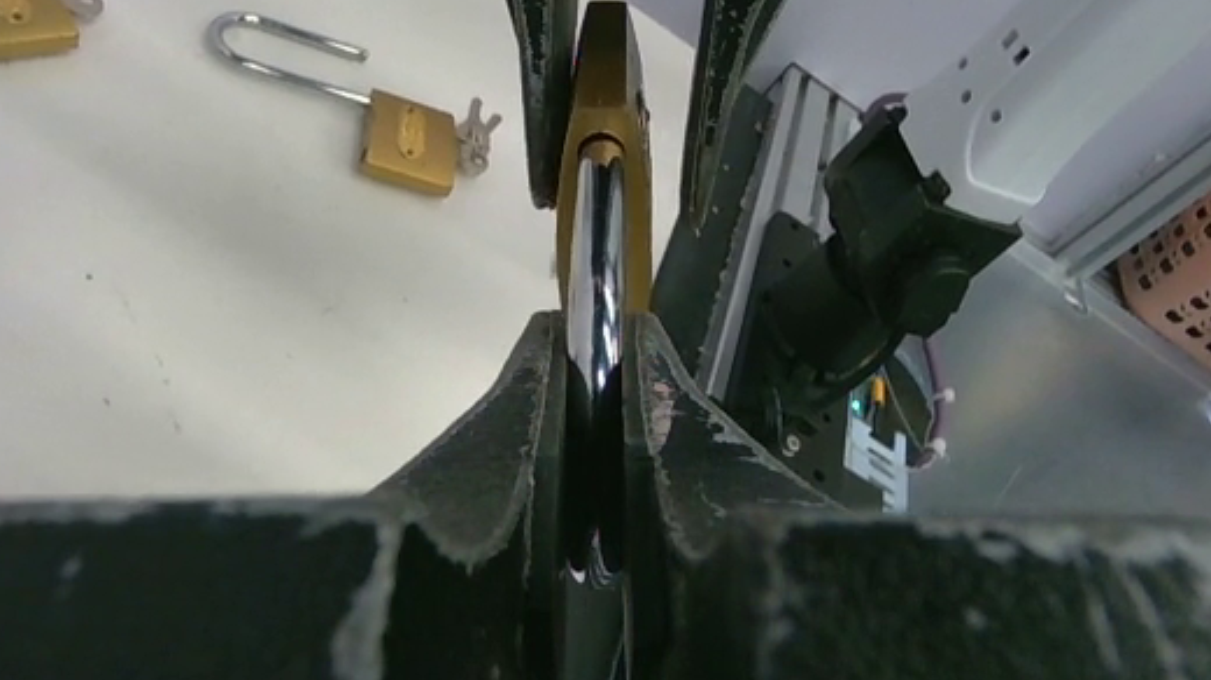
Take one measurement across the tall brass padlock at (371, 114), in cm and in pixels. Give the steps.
True size: about 14.8 cm
Opposite edges: (210, 42), (486, 166)
Size in pixels = sqrt((486 - 210)^2 + (166 - 42)^2) = 303 px
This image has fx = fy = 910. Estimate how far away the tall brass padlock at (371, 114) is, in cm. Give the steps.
Distance = focal length * true size / size in pixels = 910 * 14.8 / 303 = 44.4 cm
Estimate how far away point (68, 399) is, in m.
0.307
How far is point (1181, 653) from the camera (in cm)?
3.1
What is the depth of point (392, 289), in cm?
40.7
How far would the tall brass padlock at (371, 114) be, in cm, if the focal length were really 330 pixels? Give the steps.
Distance = focal length * true size / size in pixels = 330 * 14.8 / 303 = 16.1 cm
